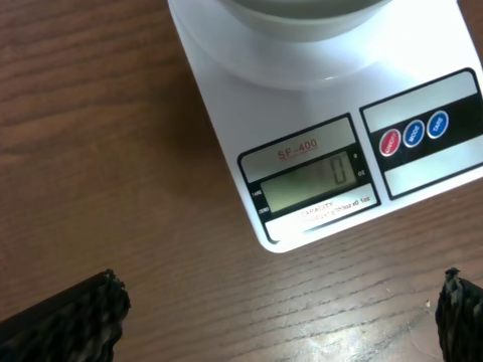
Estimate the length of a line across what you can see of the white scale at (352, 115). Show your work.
Physical size ≈ 15.0 cm
Edge pixels: (215, 130), (470, 36)
Size in the image = √((470 − 215)² + (130 − 36)²) = 272 px
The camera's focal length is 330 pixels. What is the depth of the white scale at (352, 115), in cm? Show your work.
Depth = focal length × physical size ÷ size in the image = 330 × 15.0 ÷ 272 = 18.2 cm
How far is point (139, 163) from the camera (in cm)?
20.3
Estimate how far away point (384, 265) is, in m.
0.20
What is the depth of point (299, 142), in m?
0.18
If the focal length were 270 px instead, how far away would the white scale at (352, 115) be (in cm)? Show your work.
Depth = focal length × physical size ÷ size in the image = 270 × 15.0 ÷ 272 = 14.9 cm
